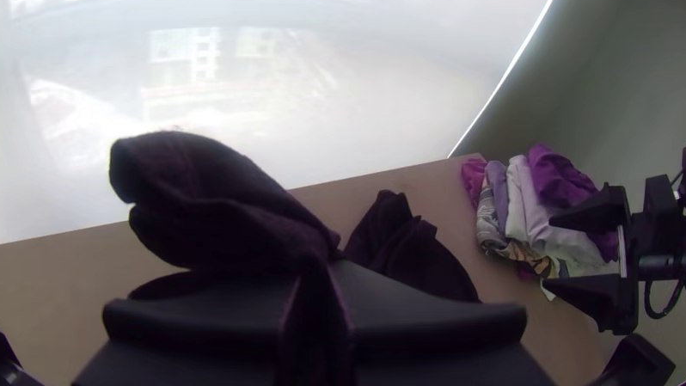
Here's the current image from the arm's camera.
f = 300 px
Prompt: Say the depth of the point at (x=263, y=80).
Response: ~52.5 cm

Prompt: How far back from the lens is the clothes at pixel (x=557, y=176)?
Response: ~41.8 cm

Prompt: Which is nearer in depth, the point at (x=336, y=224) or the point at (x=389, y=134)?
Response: the point at (x=336, y=224)

